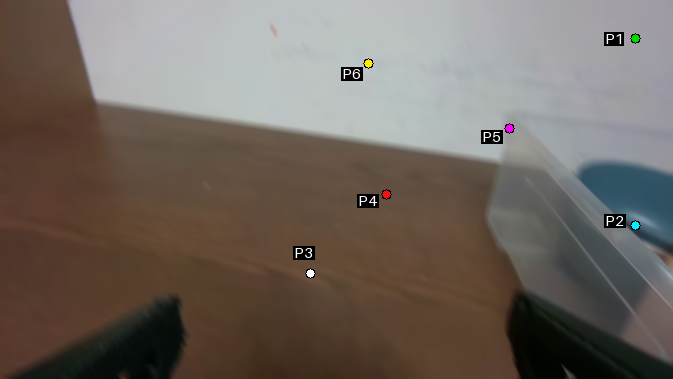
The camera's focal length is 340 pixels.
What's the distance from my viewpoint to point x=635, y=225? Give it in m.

0.383 m

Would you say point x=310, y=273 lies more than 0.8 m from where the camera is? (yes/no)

No

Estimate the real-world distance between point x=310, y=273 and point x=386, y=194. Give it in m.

0.186 m

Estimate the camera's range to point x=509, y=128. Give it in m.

0.381 m

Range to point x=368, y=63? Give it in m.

0.554 m

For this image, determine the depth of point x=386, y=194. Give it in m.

0.472 m

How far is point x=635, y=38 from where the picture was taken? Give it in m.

0.491 m

